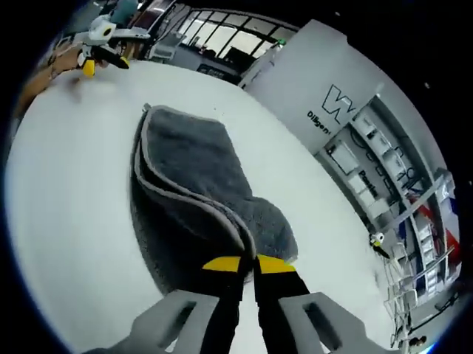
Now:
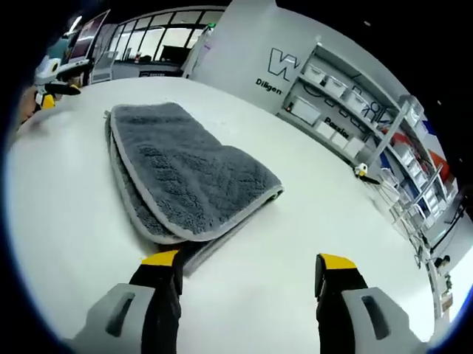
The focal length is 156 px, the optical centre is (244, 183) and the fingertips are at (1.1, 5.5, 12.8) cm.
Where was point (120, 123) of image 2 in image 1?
[153, 133]
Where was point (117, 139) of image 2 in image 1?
[144, 151]
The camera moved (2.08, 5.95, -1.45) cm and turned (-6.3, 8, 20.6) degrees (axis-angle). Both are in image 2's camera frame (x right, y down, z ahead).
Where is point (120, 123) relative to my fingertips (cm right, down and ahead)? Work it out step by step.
In image 1: (153, 133)
Lens distortion: too large to triangulate
Depth by eye ≈ 17.8 cm
Right of the camera ≈ -20.0 cm
Down from the camera ≈ -9.7 cm
From the fingertips = (right, down, depth) − fingertips = (-20.0, -9.7, 17.8) − (1.1, 5.5, 12.8) = (-21.1, -15.2, 5.0) cm
Between the fingers? no
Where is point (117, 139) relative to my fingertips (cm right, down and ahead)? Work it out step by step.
In image 1: (144, 151)
Lens distortion: too large to triangulate
Depth by eye ≈ 15.3 cm
Right of the camera ≈ -17.4 cm
Down from the camera ≈ -6.0 cm
From the fingertips = (right, down, depth) − fingertips = (-17.4, -6.0, 15.3) − (1.1, 5.5, 12.8) = (-18.5, -11.5, 2.5) cm
Between the fingers? no
